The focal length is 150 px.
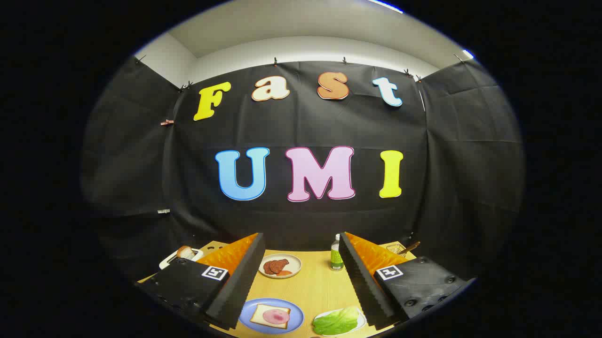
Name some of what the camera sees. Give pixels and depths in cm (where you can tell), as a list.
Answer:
- leafy greens (336, 321)
- green label (336, 253)
- wooden table (315, 286): 43.4 cm
- white tray (361, 320)
- blue plate (249, 324)
- white toaster (181, 256)

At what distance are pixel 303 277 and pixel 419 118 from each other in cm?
125.3

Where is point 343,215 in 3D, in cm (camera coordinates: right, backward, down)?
(20.0, -77.7, 24.2)

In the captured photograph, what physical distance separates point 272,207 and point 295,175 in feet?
0.75

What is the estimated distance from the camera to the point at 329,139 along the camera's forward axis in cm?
78.5

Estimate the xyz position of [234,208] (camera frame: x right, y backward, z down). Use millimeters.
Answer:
(-399, -793, 213)

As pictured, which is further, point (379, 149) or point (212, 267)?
point (379, 149)

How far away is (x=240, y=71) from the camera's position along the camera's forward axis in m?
0.80

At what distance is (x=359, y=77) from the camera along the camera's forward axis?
0.79m

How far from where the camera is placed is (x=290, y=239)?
78.2cm

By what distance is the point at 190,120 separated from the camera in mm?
801

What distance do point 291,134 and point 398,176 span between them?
66.1 cm

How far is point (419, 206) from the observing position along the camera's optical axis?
0.78 metres

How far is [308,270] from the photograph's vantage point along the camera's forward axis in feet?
1.81

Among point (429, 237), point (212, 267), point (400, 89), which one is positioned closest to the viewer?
point (212, 267)

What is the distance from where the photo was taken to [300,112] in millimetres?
790

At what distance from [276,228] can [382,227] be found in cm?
60.8

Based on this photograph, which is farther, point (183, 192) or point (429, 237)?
point (183, 192)
